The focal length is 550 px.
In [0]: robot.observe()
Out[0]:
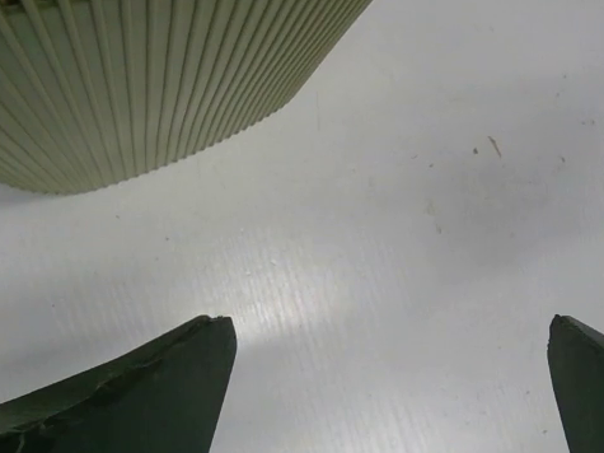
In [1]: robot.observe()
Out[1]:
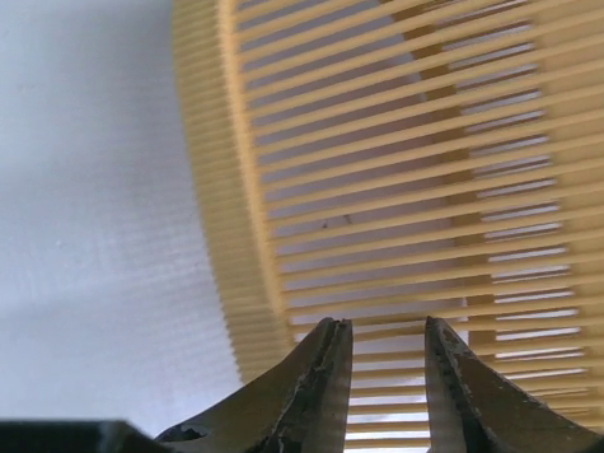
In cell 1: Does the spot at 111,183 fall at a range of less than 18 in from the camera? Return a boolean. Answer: True
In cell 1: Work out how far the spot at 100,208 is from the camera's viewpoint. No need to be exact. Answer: The depth is 12 in.
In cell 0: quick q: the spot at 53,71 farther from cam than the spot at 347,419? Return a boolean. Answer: False
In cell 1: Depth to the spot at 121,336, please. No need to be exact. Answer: I'd estimate 12 in.
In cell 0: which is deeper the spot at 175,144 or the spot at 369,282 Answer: That's the spot at 369,282.
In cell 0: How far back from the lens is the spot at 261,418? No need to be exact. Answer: The camera is 12 in from the spot at 261,418.
